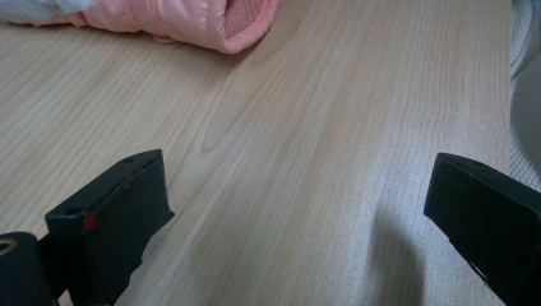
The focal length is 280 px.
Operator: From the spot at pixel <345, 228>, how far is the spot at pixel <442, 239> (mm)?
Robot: approx. 35 millimetres
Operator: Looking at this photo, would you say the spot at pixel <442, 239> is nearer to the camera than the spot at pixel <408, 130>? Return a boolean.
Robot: true
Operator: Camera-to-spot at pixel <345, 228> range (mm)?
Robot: approx. 104 millimetres
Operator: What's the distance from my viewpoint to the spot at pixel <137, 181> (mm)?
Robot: approx. 74 millimetres
